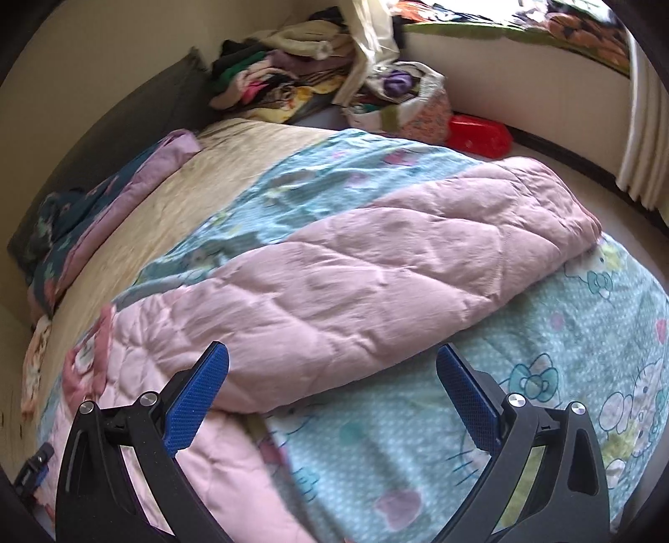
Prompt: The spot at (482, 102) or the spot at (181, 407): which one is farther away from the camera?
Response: The spot at (482, 102) sits farther back.

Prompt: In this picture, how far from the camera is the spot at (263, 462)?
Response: It's about 14.1 centimetres away.

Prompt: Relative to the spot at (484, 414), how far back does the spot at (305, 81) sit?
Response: About 108.2 centimetres further away.

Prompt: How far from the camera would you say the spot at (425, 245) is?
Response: 19.8 centimetres from the camera.

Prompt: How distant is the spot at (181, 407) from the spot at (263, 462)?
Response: They're about 11.5 centimetres apart.

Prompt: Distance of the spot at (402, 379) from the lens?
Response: Maybe 16.3 centimetres.

